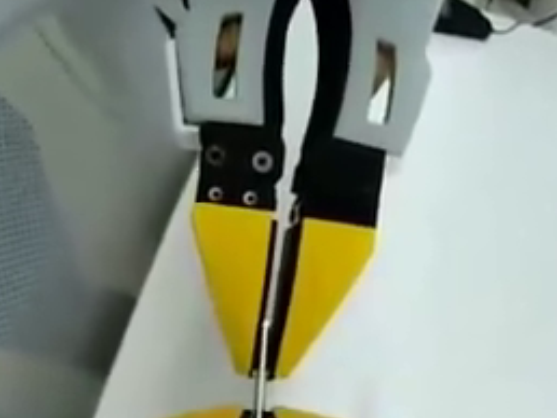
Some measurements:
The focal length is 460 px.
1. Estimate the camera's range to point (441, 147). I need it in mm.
341
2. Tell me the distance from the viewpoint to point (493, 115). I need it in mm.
372
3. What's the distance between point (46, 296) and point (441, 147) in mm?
303
